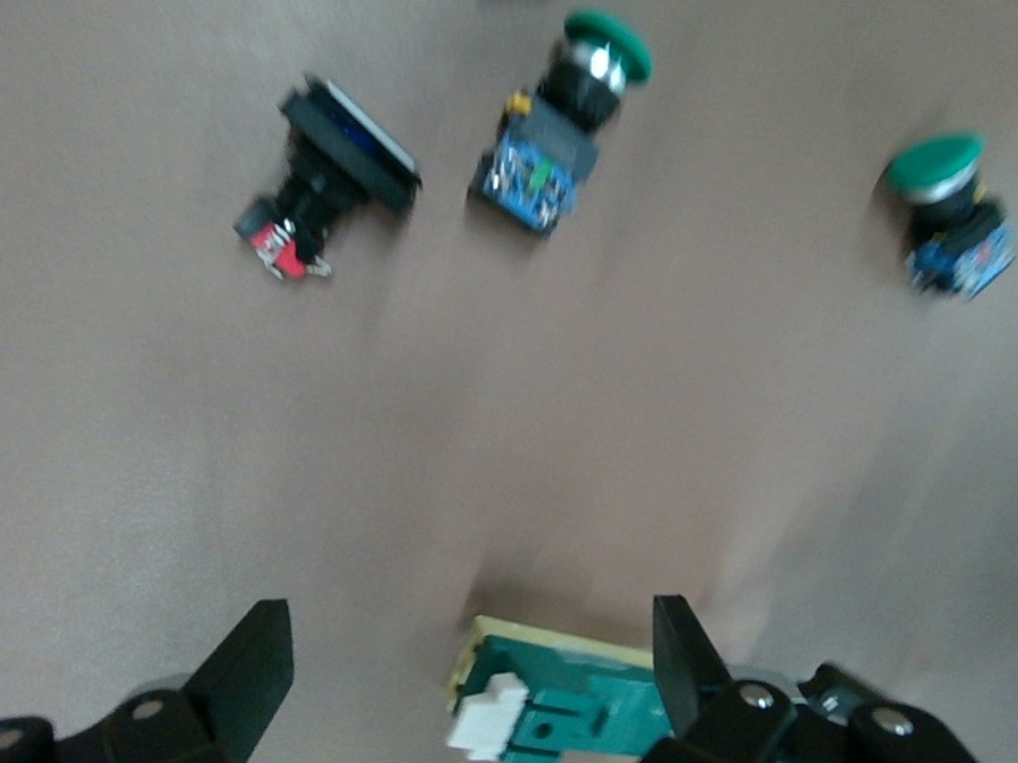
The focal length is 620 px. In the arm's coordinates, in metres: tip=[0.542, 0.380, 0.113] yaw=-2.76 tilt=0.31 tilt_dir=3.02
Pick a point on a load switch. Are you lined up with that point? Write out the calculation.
Load switch: at (557, 712)
Spot straight below the gripper: (414, 456)
Offset right in the image ~ 0.051 m
Offset up in the image ~ -0.110 m
Image right, in the arm's axes = (cos(yaw), sin(yaw)) = (cos(-2.76), sin(-2.76)) = (-0.928, -0.372)
Image up, in the arm's axes = (-sin(yaw), cos(yaw)) = (0.372, -0.928)
Move = offset right * image right + offset up * image up = 0.051 * (-0.928, -0.372) + (-0.110) * (0.372, -0.928) = (-0.088, 0.083) m
Target = tip + move = (0.542, 0.380) + (-0.088, 0.083) = (0.454, 0.463) m
Length of the move = sqrt((-0.088)**2 + 0.083**2) = 0.121 m
Lined up (within 0.02 m)? 0.121 >= 0.02, so no
